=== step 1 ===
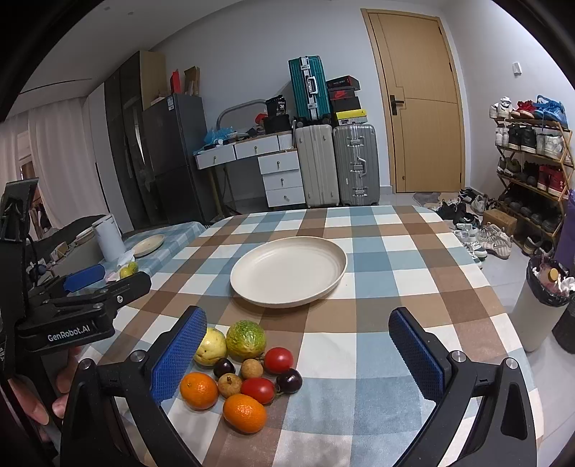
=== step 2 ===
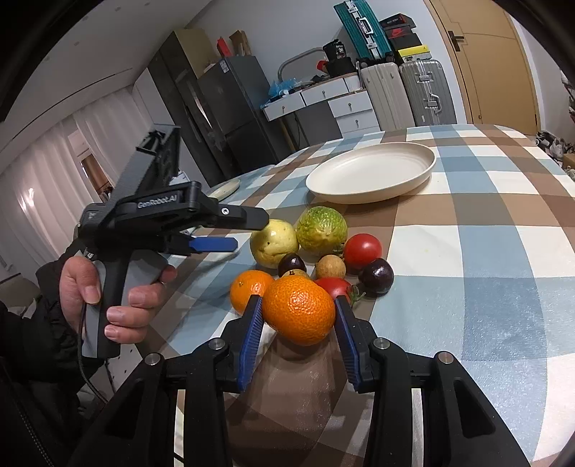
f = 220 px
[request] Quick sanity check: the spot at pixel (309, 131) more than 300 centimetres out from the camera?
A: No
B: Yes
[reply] A: No
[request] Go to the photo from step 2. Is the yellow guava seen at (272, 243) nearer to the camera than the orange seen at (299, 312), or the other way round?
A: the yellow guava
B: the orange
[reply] B: the orange
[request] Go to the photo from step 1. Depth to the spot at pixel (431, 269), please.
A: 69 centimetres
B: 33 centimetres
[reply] B: 33 centimetres
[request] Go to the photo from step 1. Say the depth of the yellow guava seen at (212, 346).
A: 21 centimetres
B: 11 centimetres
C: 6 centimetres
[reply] A: 21 centimetres
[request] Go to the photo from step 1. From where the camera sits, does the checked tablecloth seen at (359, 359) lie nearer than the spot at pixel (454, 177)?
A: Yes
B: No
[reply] A: Yes
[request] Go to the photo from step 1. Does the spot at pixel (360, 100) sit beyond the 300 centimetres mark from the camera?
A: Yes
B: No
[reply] B: No
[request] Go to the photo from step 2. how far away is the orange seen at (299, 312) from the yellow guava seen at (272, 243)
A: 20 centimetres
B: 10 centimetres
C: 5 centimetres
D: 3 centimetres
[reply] B: 10 centimetres
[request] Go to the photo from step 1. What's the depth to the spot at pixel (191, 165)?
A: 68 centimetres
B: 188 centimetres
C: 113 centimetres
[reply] B: 188 centimetres
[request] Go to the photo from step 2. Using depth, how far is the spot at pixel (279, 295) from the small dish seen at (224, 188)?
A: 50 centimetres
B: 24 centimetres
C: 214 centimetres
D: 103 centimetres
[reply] D: 103 centimetres
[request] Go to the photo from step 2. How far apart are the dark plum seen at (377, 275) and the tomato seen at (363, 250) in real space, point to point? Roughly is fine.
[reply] 3 centimetres
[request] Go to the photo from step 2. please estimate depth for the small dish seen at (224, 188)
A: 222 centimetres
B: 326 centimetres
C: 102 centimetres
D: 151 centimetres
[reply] C: 102 centimetres
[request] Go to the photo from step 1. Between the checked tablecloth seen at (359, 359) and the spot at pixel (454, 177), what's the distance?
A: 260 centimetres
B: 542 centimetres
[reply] A: 260 centimetres
